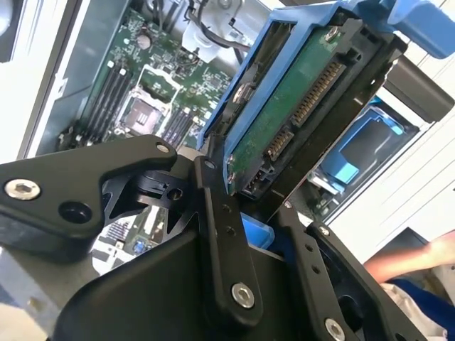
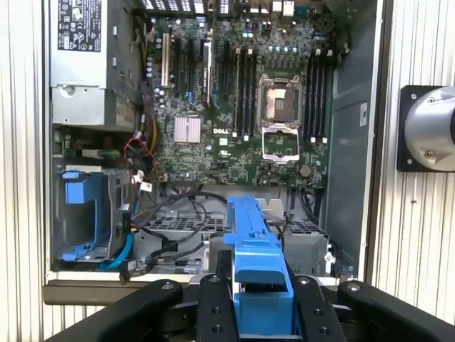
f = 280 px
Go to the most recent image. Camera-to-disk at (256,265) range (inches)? 4.4
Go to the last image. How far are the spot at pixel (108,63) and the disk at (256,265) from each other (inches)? 13.1
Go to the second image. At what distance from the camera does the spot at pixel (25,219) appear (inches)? 20.8
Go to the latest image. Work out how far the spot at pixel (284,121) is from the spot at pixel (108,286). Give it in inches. 14.7
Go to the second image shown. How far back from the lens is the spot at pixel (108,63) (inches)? 13.8
